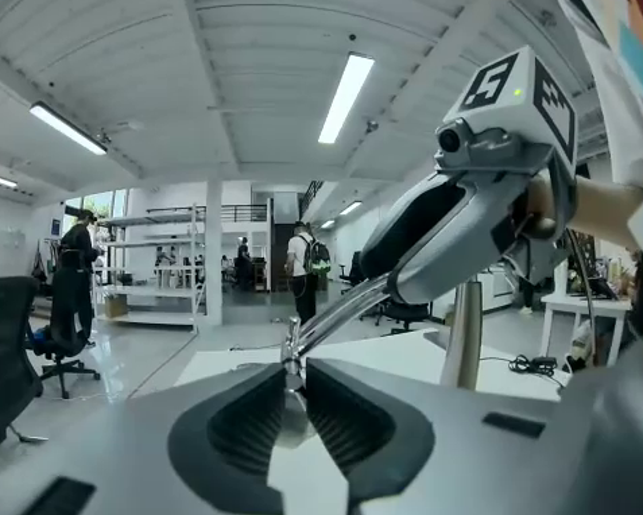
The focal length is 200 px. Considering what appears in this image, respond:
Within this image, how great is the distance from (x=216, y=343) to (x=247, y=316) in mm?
1146

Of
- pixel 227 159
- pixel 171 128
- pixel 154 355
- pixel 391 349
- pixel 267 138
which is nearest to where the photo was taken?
pixel 391 349

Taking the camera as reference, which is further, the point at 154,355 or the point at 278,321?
the point at 278,321

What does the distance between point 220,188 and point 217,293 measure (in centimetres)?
186.8

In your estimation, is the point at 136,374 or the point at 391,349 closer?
the point at 391,349

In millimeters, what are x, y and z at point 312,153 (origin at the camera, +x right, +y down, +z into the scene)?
(-137, -1820, 3316)

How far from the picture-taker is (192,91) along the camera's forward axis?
1.573 meters

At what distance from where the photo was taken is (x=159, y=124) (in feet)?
6.269

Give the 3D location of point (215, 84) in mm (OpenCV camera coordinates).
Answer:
(-1039, -1799, 1540)

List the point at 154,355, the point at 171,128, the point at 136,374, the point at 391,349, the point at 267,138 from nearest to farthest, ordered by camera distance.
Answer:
the point at 391,349
the point at 136,374
the point at 154,355
the point at 171,128
the point at 267,138

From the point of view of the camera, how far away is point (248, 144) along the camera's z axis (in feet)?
9.337

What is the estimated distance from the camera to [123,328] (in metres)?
2.363

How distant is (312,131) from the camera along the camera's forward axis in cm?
270.2

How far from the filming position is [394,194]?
4374mm

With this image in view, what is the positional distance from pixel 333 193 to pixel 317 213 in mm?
772

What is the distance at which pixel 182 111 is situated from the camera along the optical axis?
71.88 inches

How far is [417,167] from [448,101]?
1.707m

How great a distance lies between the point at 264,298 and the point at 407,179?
13.539ft

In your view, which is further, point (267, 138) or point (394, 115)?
point (267, 138)

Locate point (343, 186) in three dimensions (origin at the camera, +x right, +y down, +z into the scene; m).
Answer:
(0.497, -1.579, 4.423)

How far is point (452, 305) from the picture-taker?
3.102 m

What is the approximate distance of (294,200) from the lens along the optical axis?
5224mm

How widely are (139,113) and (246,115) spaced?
1373 millimetres
